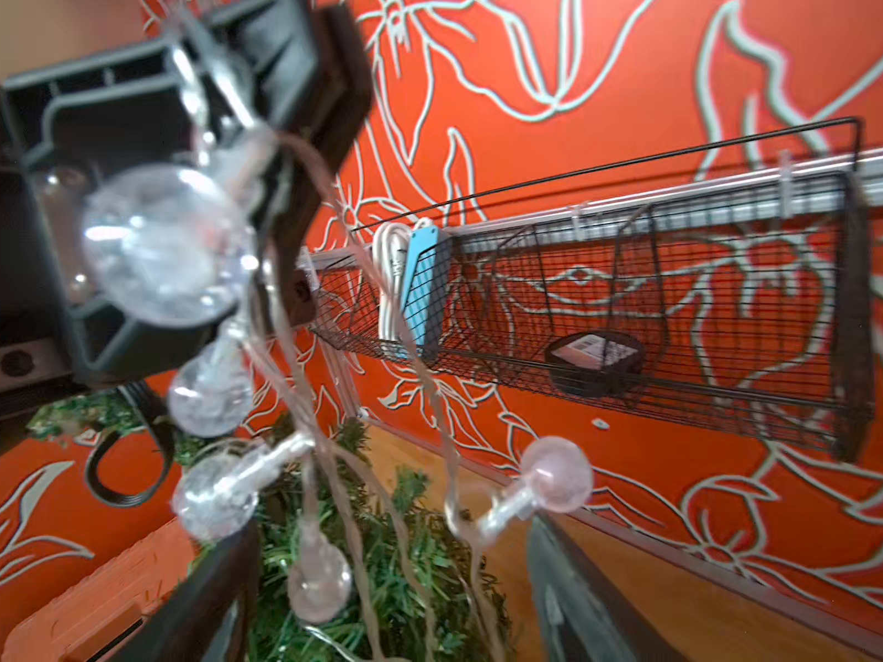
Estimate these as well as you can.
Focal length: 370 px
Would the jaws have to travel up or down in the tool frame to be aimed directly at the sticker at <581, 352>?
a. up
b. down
b
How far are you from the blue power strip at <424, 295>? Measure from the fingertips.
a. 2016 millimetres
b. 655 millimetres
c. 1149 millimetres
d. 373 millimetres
d
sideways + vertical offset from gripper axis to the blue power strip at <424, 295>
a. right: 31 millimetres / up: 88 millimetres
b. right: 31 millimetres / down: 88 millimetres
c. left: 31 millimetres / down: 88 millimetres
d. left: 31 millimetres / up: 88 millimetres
b
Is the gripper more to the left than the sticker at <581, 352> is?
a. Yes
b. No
a
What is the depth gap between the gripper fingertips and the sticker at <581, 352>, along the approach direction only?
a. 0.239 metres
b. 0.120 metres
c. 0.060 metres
a
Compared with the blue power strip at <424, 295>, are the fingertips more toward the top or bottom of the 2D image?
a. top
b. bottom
b
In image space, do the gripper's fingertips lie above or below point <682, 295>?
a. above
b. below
b
